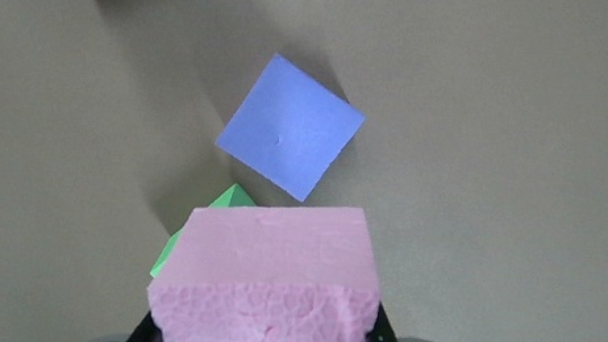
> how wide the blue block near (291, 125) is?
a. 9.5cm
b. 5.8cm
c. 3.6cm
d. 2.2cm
b. 5.8cm
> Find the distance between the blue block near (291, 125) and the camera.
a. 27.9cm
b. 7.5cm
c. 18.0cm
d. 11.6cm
a. 27.9cm
